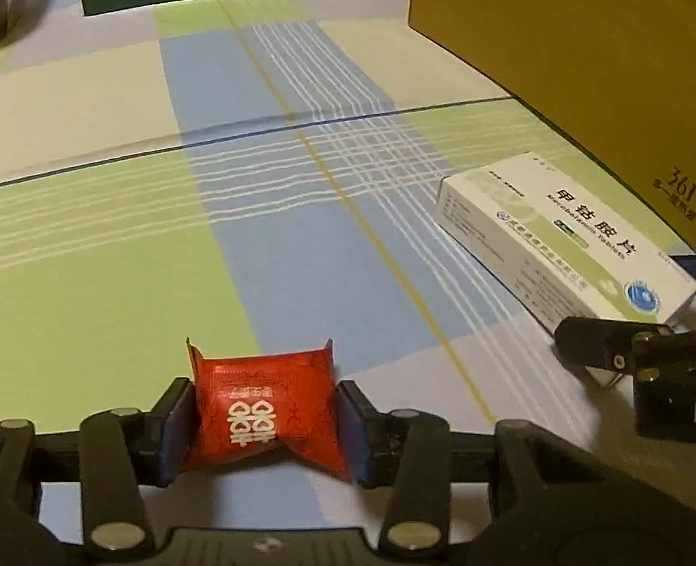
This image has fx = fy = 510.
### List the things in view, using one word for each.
gripper, packet, carton, box, cloth

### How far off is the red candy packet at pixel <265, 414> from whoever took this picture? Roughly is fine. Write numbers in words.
Fourteen centimetres

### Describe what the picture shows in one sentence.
A black gripper holds a small red packet above a green, blue and beige checked cloth, with a white and green medicine box and a brown cardboard box to the right.

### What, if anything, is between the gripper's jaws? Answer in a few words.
a small red packet

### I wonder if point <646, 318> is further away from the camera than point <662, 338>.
Yes

